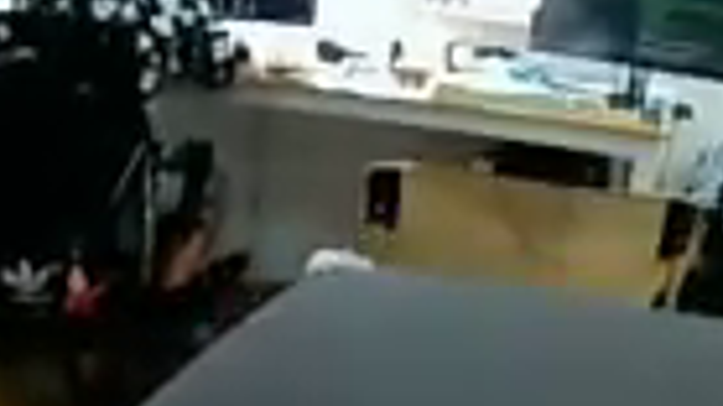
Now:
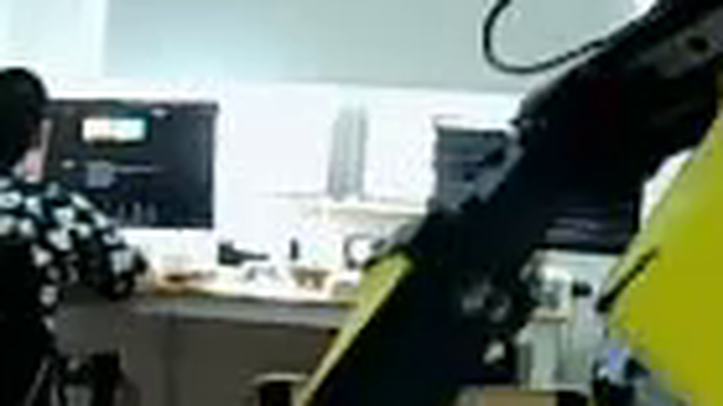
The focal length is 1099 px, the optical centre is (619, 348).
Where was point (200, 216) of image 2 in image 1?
[301, 11]
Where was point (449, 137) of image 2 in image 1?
out of view
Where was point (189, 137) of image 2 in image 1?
out of view
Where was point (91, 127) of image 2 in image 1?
out of view
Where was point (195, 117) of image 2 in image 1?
out of view
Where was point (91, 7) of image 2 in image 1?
out of view
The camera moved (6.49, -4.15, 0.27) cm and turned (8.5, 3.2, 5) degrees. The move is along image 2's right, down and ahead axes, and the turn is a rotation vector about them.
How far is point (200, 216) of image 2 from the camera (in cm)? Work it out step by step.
Same point in image 1: (301, 11)
Lens distortion: too large to triangulate
Depth ≈ 265.8 cm
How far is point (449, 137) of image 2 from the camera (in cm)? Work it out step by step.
Same point in image 1: out of view, so can't triangulate
Depth ≈ 277.2 cm
